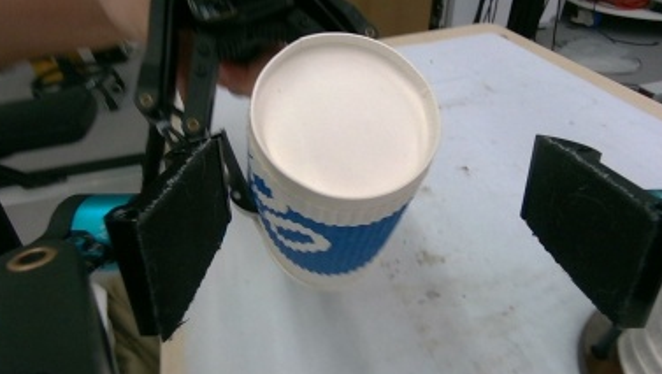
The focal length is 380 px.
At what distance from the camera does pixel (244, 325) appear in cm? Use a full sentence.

The camera sees pixel (244, 325) at a depth of 25.0 centimetres.

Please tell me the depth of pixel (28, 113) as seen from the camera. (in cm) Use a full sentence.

The distance between the lens and pixel (28, 113) is 38.5 centimetres.

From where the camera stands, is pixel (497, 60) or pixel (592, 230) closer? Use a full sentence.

Measured from the camera, the closer of pixel (497, 60) and pixel (592, 230) is pixel (592, 230).

